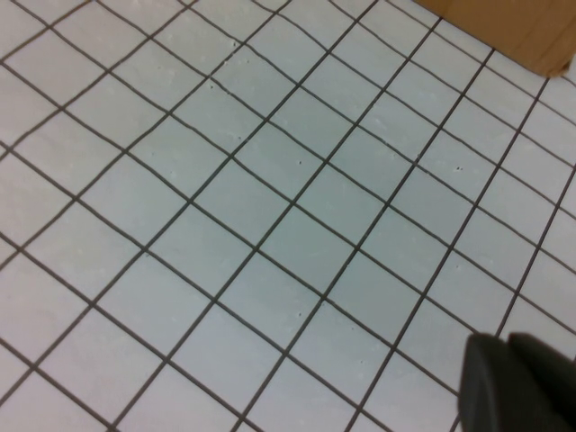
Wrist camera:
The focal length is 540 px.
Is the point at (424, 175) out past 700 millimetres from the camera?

No.

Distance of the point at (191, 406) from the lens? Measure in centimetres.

About 27.3 centimetres.

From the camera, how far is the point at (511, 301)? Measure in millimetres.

About 340 millimetres.

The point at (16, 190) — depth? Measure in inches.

About 11.8 inches.

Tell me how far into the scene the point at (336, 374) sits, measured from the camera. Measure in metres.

About 0.296 metres.

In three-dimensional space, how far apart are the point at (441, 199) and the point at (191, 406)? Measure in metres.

About 0.205 metres.

